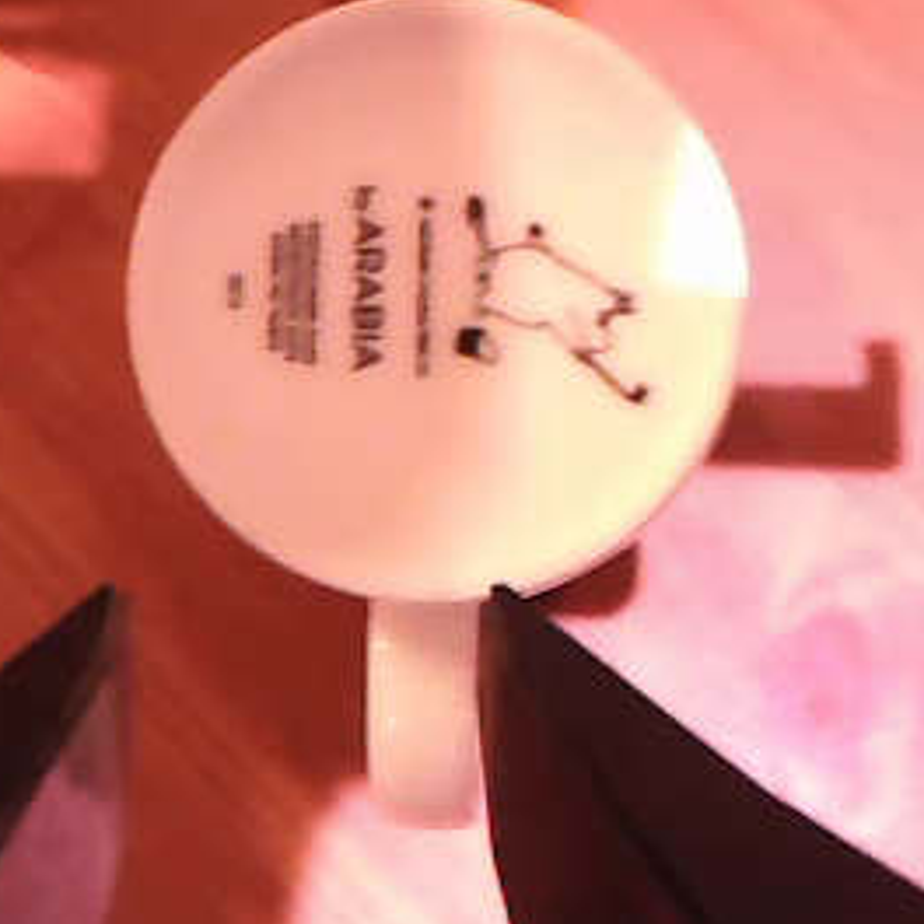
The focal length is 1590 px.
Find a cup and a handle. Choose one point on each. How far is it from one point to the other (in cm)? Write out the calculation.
Cup: pixel (439, 271), depth ≈ 18.2 cm
Handle: pixel (421, 726), depth ≈ 18.5 cm
Difference in the image plane ≈ 5.3 cm
Depth difference = 18.5 − 18.2 = 0.3 cm
Straight-line distance = √(difference in the image plane² + depth difference²) = √(5.3² + 0.3²) = 5.3 cm
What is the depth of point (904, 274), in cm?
25.2
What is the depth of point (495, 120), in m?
0.182
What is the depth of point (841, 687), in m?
0.248
